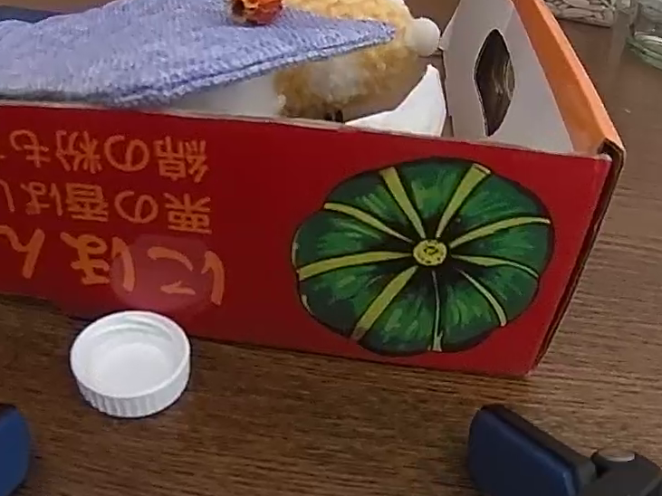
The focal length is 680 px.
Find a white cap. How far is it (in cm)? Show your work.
Position in the image: (132, 358)
Opposite edges: (71, 364), (188, 364)
Size in the image = 188 − 71 = 117 px
Real size ≈ 3.0 cm
Depth = focal length × real size ÷ size in the image = 680 × 3.0 ÷ 117 = 17.4 cm
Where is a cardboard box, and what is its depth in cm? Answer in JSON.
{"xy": [339, 240], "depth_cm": 14.9}
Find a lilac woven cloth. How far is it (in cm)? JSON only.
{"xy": [172, 43], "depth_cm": 15.8}
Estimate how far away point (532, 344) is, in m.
0.16
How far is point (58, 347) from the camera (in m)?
0.18
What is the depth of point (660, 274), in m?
0.20
